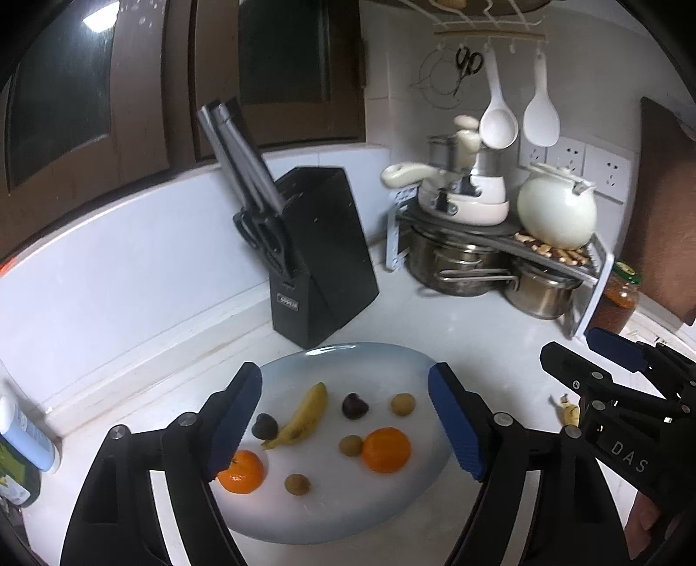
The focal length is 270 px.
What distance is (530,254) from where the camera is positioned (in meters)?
0.34

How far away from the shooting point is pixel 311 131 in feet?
1.38

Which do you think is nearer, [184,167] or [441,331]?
[184,167]

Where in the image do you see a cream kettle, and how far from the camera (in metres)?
(557,209), 0.301 metres

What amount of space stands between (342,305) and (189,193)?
0.853 ft

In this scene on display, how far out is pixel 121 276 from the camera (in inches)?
9.56

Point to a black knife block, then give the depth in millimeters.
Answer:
(322,257), 314 millimeters

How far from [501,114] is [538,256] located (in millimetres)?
249

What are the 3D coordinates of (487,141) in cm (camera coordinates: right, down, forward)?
(23.2, -25.1, 33.8)

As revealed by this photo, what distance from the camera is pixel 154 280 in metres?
0.28

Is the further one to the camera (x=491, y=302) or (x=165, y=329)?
(x=491, y=302)

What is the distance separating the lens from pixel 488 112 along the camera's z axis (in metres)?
0.33

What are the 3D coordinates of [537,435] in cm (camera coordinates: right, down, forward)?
(6.4, 4.6, 6.2)

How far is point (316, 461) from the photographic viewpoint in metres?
0.23

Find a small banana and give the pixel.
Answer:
(569,412)

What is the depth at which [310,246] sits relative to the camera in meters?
0.29

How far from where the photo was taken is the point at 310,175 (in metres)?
0.30

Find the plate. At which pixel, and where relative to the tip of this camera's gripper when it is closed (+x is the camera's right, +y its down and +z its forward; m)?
(392, 362), offset (0.060, 0.049, 0.198)

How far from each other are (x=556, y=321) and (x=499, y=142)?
0.34 metres

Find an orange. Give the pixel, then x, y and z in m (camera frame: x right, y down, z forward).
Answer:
(386, 449), at (0.037, 0.138, 0.209)

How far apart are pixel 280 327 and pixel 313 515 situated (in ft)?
0.87

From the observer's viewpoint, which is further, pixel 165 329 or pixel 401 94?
pixel 401 94
